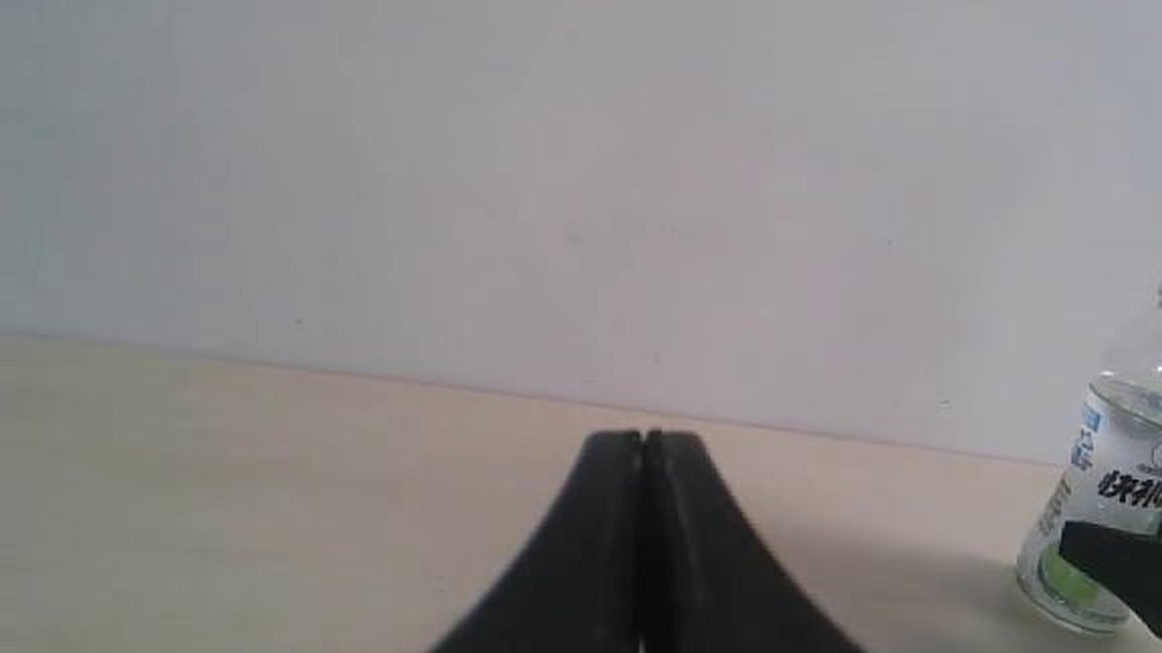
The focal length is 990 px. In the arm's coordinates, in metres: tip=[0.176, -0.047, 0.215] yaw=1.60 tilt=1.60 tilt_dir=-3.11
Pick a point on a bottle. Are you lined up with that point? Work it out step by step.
Bottle: pixel (1130, 468)
Where the gripper would land if lowered straight down: below the picture
Gap right in the picture ≈ 0.277 m
Gap up in the picture ≈ 0.323 m
Picture right, in the arm's axes = (cos(yaw), sin(yaw)) = (cos(1.60), sin(1.60)) = (-0.029, 1.000)
Picture up, in the arm's axes = (-sin(yaw), cos(yaw)) = (-1.000, -0.029)
Move = gap right * picture right + gap up * picture up = 0.277 * (-0.029, 1.000) + 0.323 * (-1.000, -0.029) = (-0.331, 0.268) m
Goal = tip + move = (0.176, -0.047) + (-0.331, 0.268) = (-0.155, 0.221) m
Distance to move = sqrt((-0.331)^2 + 0.268^2) = 0.426 m
Lined up (within 0.02 m)? 0.426 >= 0.02, so no
